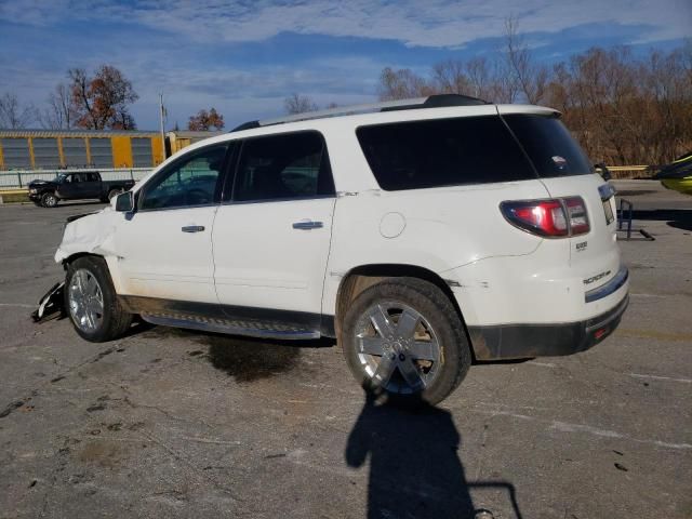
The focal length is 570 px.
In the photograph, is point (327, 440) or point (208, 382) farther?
point (208, 382)

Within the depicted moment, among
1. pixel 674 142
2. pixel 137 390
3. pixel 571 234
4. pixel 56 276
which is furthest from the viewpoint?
pixel 674 142

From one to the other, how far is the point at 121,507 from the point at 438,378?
188cm

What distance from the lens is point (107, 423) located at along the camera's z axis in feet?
12.0

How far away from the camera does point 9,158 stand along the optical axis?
36781mm

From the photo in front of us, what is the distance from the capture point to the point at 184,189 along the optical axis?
4742 millimetres

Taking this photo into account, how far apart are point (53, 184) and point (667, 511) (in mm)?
27521

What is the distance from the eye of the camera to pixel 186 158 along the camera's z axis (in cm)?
472

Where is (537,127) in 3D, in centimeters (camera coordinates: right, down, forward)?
(119, -82, 355)

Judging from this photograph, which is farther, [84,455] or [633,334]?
[633,334]

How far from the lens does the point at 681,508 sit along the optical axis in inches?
102

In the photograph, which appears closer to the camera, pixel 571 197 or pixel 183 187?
pixel 571 197

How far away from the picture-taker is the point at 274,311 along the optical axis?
4172mm

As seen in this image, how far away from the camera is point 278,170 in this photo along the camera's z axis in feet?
13.8

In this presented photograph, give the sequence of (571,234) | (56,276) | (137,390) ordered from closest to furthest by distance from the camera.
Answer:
(571,234), (137,390), (56,276)

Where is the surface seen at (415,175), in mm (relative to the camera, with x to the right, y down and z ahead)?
(436, -523, 3584)

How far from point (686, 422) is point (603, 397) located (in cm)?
50

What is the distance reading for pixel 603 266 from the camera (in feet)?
11.4

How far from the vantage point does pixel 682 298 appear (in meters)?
6.09

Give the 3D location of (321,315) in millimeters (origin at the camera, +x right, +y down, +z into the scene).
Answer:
(-168, 385, 3971)

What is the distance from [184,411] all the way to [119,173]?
106 ft

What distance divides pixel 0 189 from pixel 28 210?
10766 millimetres

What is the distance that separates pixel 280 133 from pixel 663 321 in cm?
388
